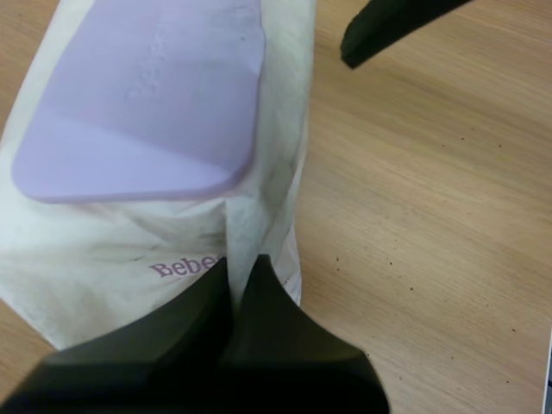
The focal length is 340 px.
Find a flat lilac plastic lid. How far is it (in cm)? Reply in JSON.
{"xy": [147, 96], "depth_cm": 10.6}
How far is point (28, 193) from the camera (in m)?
0.095
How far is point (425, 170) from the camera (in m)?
0.202
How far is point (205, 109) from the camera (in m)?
0.104
